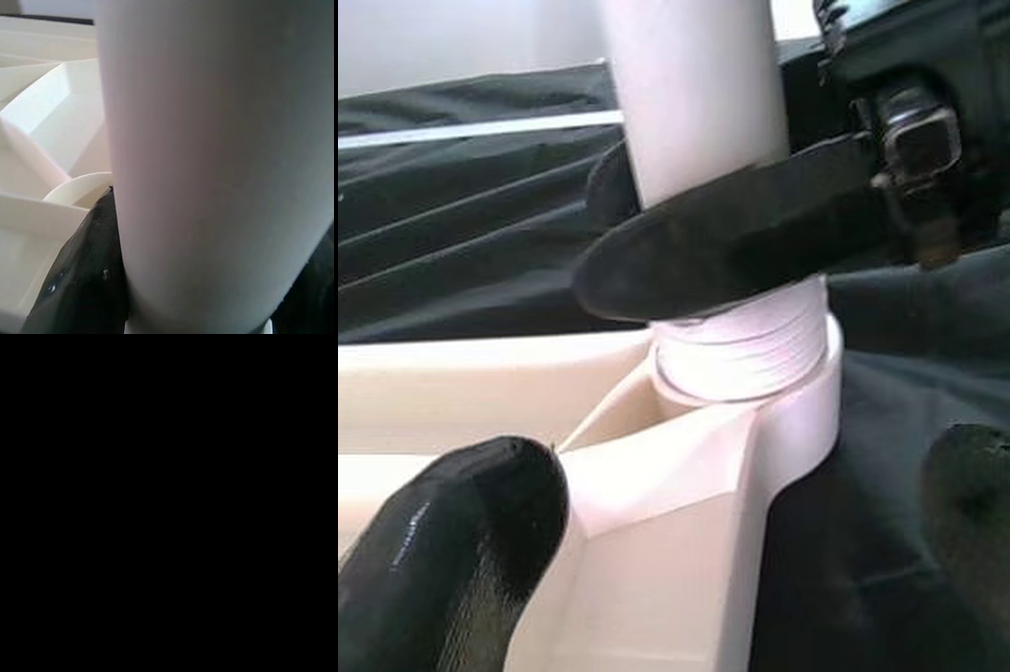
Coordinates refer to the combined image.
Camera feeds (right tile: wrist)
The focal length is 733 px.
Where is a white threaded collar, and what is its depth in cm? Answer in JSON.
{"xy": [745, 349], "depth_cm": 21.0}
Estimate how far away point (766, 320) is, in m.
0.20
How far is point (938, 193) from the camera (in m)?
0.14
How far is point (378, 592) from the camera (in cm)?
6.2
